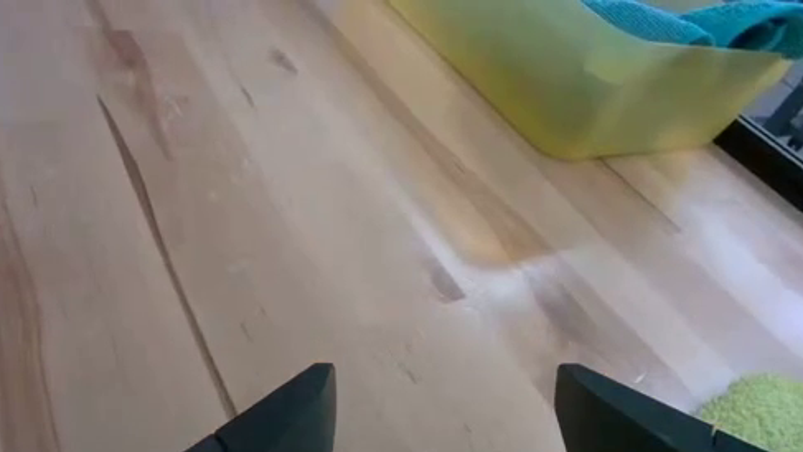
how much further does the gripper need to advance to be level with the light blue towel at pixel (765, 25) Answer: Only counting the approach direction, the light blue towel at pixel (765, 25) is forward of the fingertip plane by 20.2 centimeters.
alignment move for the green towel at pixel (769, 411)? Answer: To point right at the green towel at pixel (769, 411), I need to shift 11.5 centimeters to the right and 4.8 centimeters down.
How far away does the green towel at pixel (769, 411) sit from the point where this was shot? Answer: The estimated depth of the green towel at pixel (769, 411) from the camera is 18.5 centimeters.
Based on the wrist camera, what up or down move of the end effector aligns it with the light blue towel at pixel (765, 25)? Answer: Measured in the wrist cam image, the light blue towel at pixel (765, 25)'s vertical distance from the end effector's aim line is 8.8 centimeters up.
The gripper needs to line up with the light blue towel at pixel (765, 25); what side-to-side move does that take? Answer: Lining my fingers up with the light blue towel at pixel (765, 25) takes a sideways move of 16.9 centimeters to the right.
